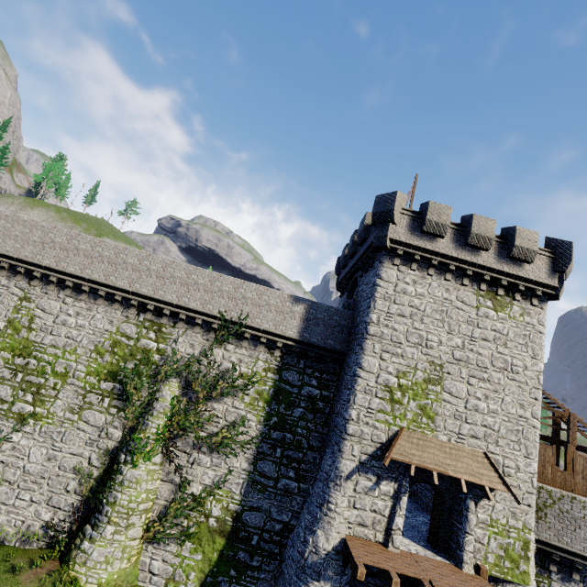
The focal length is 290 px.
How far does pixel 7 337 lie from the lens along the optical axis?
55.0 ft

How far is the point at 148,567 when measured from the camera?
14711mm

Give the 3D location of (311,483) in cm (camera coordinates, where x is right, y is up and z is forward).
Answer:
(98, -1046, 1612)

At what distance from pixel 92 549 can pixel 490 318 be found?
2282 centimetres

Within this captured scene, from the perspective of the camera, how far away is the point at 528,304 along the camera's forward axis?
53.7ft

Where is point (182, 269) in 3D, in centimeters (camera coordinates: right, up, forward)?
(-681, 149, 1794)

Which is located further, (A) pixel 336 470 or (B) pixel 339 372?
(B) pixel 339 372

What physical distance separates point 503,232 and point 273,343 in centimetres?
1511

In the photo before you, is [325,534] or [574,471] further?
[574,471]

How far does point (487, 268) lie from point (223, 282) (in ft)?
49.6

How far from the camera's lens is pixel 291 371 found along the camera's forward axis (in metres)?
17.5

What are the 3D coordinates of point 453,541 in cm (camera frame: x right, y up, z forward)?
(751, -1164, 1377)

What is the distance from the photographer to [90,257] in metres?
17.7

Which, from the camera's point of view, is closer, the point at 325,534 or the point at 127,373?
the point at 325,534

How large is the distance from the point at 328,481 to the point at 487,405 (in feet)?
29.0

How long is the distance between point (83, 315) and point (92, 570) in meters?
12.4

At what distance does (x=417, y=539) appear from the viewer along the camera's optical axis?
1455 centimetres

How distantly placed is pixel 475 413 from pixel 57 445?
21884mm

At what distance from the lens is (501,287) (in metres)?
16.3

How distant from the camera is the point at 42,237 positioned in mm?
17781

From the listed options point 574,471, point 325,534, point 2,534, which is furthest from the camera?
point 574,471

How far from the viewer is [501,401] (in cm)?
1499

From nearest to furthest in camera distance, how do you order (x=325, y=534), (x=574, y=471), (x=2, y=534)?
(x=325, y=534) → (x=2, y=534) → (x=574, y=471)
